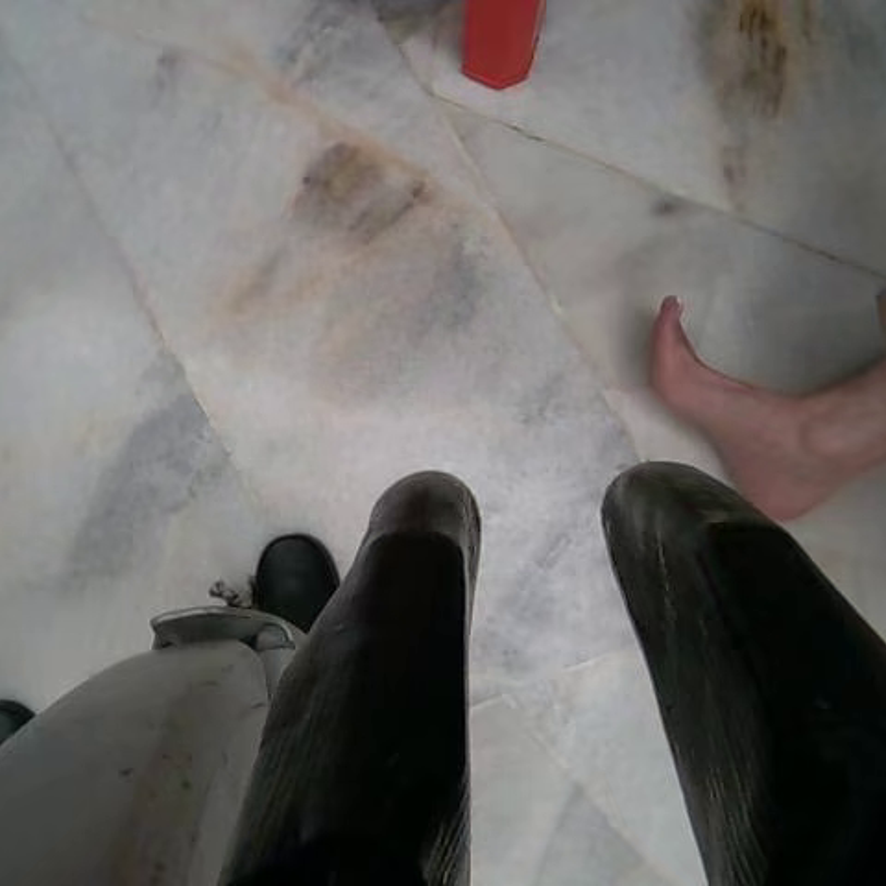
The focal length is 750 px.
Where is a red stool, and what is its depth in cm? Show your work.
Position in the image: (499, 37)
Endpoints: (463, 41), (533, 44)
Size in pixels = √((533 - 463)² + (44 - 41)²) = 70 px
True size ≈ 6.3 cm
Depth = focal length · true size / size in pixels = 750 · 6.3 / 70 = 67.5 cm
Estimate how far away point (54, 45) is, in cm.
67.8
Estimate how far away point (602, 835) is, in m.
0.645
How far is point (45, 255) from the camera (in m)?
0.655
